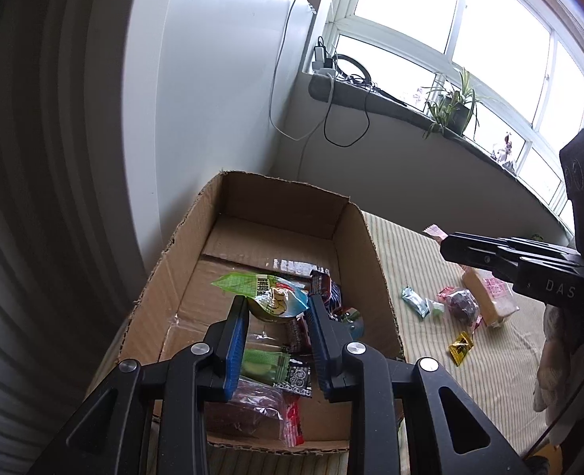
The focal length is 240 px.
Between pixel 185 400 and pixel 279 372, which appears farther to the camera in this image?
pixel 279 372

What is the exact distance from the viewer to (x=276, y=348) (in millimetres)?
180

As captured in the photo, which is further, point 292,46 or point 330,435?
point 292,46

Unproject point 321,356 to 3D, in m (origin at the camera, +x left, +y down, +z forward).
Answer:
(-0.011, 0.042, 0.078)

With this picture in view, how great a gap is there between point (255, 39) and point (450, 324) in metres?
0.443

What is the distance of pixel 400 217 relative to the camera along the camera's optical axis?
77.6 cm

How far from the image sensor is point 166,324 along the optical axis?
6.15 inches

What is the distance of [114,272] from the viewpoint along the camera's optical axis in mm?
192

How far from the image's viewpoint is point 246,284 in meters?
0.109

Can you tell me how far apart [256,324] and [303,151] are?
0.620 m

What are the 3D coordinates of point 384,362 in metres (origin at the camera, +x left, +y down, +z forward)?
(-0.031, 0.041, 0.069)

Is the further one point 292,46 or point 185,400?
point 292,46

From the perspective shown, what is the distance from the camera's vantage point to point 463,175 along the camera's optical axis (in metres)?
0.645

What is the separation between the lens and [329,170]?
0.732m

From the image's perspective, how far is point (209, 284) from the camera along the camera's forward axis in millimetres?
212

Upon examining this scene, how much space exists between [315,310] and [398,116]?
2.294 ft

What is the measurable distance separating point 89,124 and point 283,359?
0.205m

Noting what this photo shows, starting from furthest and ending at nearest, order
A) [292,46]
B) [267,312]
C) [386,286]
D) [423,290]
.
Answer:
[292,46], [423,290], [386,286], [267,312]

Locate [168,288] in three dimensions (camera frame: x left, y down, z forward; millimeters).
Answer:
(90, 37, 159)

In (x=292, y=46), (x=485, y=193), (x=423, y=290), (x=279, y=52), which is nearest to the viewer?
(x=423, y=290)

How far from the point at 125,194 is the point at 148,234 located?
0.165ft

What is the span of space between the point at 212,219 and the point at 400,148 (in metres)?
0.623

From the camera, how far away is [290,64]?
470 mm
